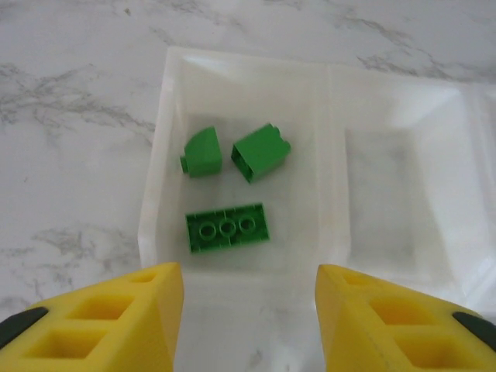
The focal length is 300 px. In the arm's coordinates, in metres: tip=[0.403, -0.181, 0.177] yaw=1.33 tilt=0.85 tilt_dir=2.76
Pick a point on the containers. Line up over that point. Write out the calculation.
Containers: pixel (328, 116)
Spot straight below the gripper: (223, 282)
Gap right in the image ~ 0.069 m
Gap up in the image ~ 0.115 m
Image right, in the arm's axes = (cos(yaw), sin(yaw)) = (cos(1.33), sin(1.33)) = (0.238, 0.971)
Image up, in the arm's axes = (-sin(yaw), cos(yaw)) = (-0.971, 0.238)
Move = gap right * image right + gap up * image up = 0.069 * (0.238, 0.971) + 0.115 * (-0.971, 0.238) = (-0.095, 0.094) m
Target = tip + move = (0.403, -0.181) + (-0.095, 0.094) = (0.308, -0.087) m
Distance to move = sqrt((-0.095)**2 + 0.094**2) = 0.134 m
Lined up to begin with (within 0.02 m)? 0.134 >= 0.02, so no
